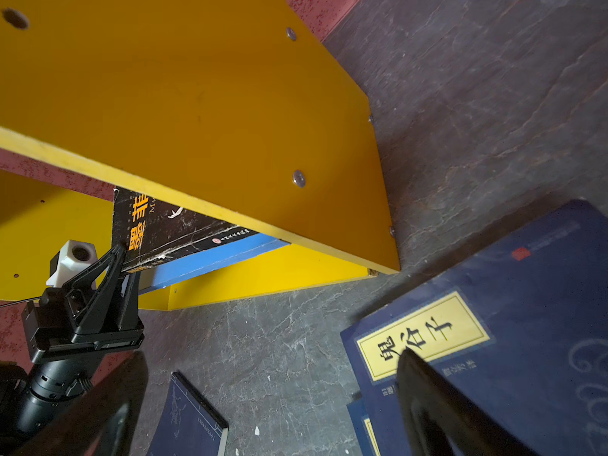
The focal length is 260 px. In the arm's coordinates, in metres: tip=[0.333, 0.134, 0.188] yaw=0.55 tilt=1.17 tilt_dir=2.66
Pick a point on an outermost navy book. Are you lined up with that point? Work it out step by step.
Outermost navy book: at (521, 323)
Spot straight below the gripper: (425, 359)
Offset right in the image ≈ 0.058 m
Offset up in the image ≈ 0.017 m
Image right, in the arm's axes = (cos(yaw), sin(yaw)) = (cos(0.55), sin(0.55)) = (0.853, 0.523)
Image up, in the arm's axes = (-sin(yaw), cos(yaw)) = (-0.523, 0.853)
Move = offset right × image right + offset up × image up = 0.058 × (0.853, 0.523) + 0.017 × (-0.523, 0.853) = (0.041, 0.045) m
Target = tip + move = (0.333, 0.134) + (0.041, 0.045) = (0.374, 0.179) m
Distance to move = √(0.041² + 0.045²) = 0.061 m
Lined up (within 0.02 m)? 0.061 ≥ 0.02, so no
